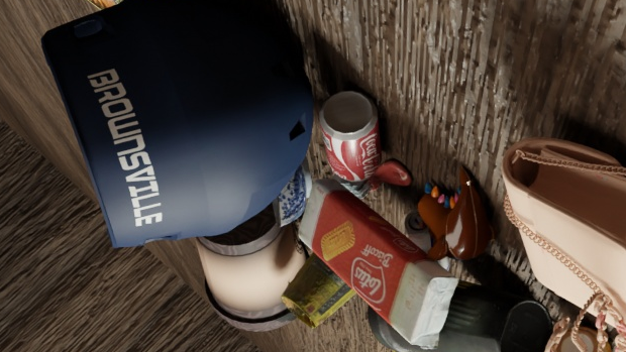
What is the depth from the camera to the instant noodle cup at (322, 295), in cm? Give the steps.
Opposite edges: (306, 258), (350, 299)
Physical span across the view ≈ 8.6 cm
Apparent span = √((350 - 306)² + (299 - 258)²) = 60 px
Focal length ≈ 930 px
Depth = focal length · physical span / apparent span = 930 · 8.6 / 60 = 133.3 cm
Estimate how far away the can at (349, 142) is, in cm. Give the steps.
Opposite edges: (346, 90), (352, 182)
Physical span across the view ≈ 8.8 cm
Apparent span = √((352 - 346)² + (182 - 90)²) = 92 px
Depth = focal length · physical span / apparent span = 930 · 8.8 / 92 = 89.0 cm
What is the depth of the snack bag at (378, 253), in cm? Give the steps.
Opposite edges: (306, 206), (445, 321)
Physical span across the view ≈ 18.2 cm
Apparent span = √((445 - 306)² + (321 - 206)²) = 180 px
Depth = focal length · physical span / apparent span = 930 · 18.2 / 180 = 94.0 cm
